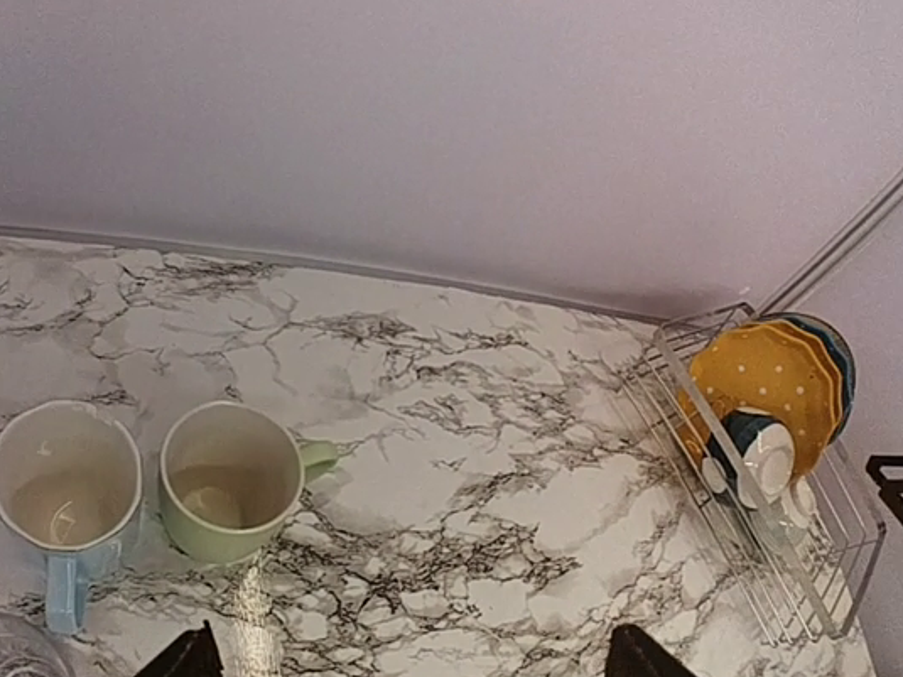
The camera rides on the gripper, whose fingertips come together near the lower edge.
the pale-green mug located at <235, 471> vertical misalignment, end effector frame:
down by 12.9 centimeters
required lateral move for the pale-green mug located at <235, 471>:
left
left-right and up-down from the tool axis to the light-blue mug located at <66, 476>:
left by 21.1 centimeters; down by 10.3 centimeters
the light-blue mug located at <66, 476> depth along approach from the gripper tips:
18.6 centimeters
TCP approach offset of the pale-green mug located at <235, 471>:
23.9 centimeters
